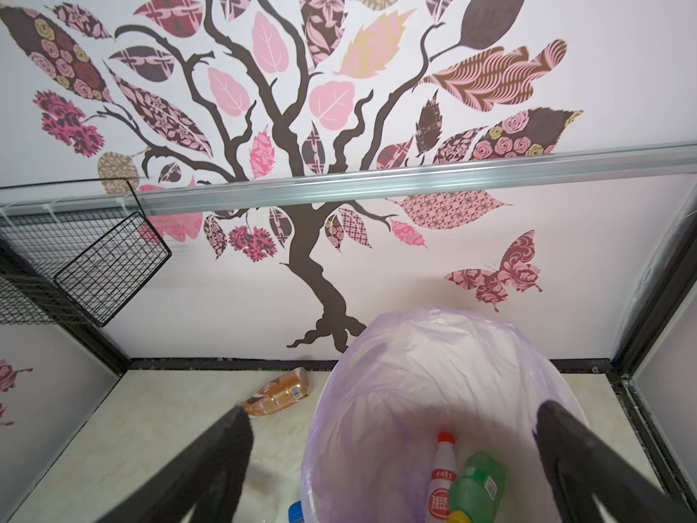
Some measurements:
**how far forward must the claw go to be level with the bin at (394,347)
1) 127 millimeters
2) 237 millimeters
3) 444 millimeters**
2

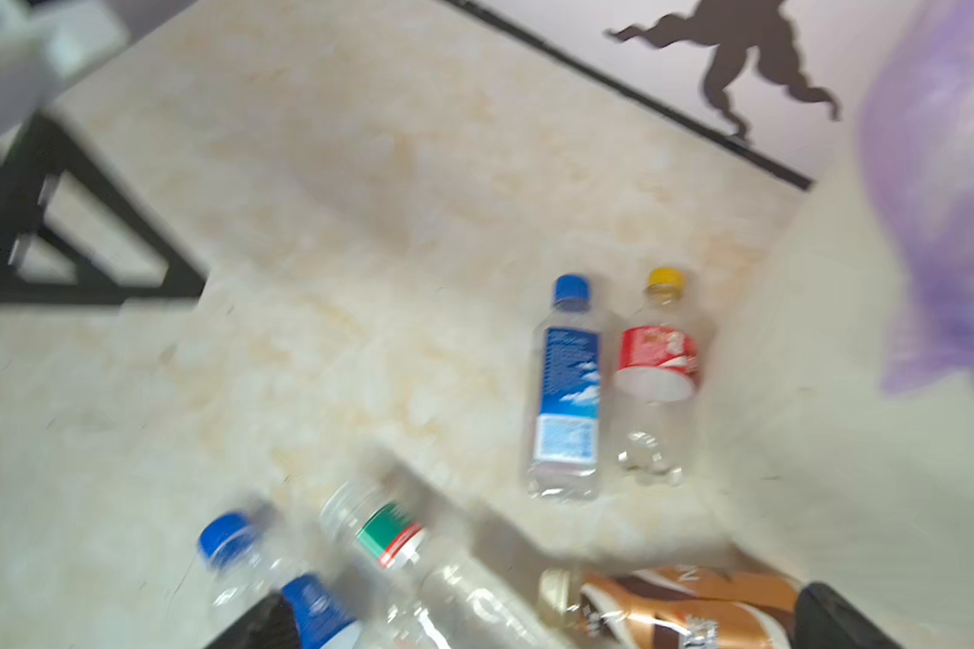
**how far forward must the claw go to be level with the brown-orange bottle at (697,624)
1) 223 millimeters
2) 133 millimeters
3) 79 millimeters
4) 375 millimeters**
2

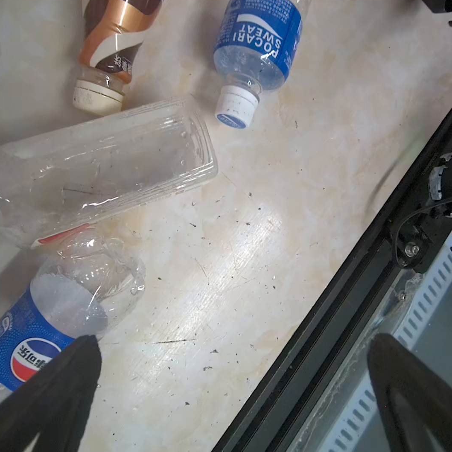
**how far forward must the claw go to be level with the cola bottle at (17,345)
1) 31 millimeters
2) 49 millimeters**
2

